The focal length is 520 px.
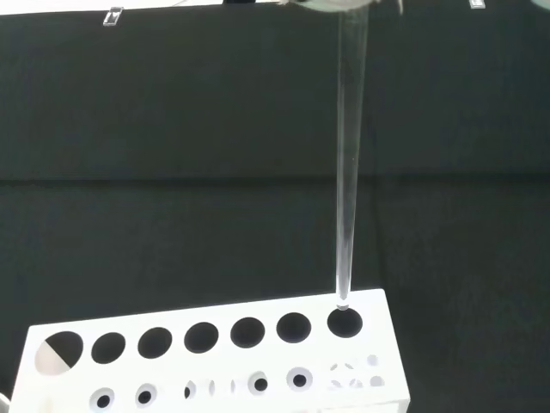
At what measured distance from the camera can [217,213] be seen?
50.2 cm

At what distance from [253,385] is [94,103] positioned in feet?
1.418

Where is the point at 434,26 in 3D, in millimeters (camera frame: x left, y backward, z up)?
(-201, -677, 232)

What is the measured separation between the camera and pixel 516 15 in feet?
2.227

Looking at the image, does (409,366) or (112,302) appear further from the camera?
(112,302)

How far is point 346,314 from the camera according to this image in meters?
0.342

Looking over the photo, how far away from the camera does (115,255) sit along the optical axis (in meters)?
0.480

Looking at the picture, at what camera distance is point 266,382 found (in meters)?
0.333

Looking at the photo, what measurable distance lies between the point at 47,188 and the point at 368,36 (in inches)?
16.70

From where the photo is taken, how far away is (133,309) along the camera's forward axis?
443 millimetres

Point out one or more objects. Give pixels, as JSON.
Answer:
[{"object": "thin clear glass rod", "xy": [348, 172]}]

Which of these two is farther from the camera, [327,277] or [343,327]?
[327,277]

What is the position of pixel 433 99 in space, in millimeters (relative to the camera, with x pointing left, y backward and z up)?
(-173, -586, 120)

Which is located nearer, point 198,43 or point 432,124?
point 432,124

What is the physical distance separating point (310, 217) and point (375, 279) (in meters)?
0.087

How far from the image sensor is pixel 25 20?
756mm

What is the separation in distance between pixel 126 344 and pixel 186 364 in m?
0.041

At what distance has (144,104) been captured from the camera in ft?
2.020
